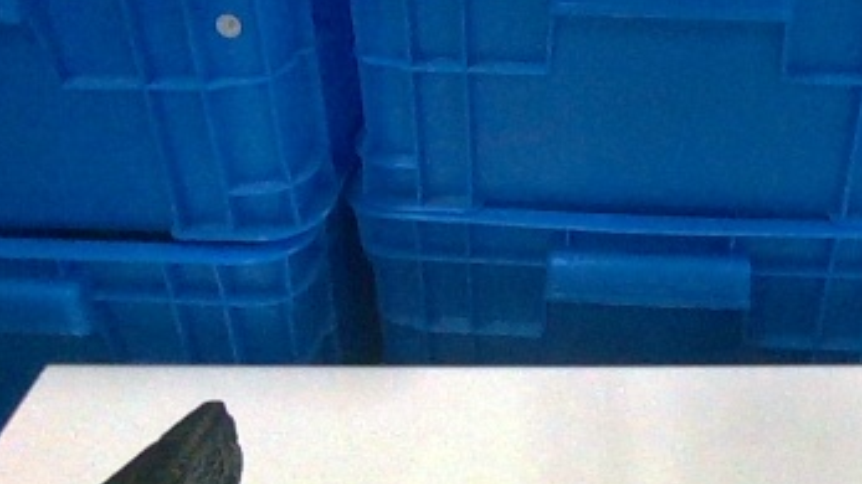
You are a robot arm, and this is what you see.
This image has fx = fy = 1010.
**Question:** Need to know: does aligning with the dark blue crate located at column 681, row 53 require a leftward move of the jaws?
a) Yes
b) No
**Answer:** b)

**Question:** how far till the fingertips are even with the dark blue crate located at column 681, row 53
a) 676 millimeters
b) 351 millimeters
**Answer:** b)

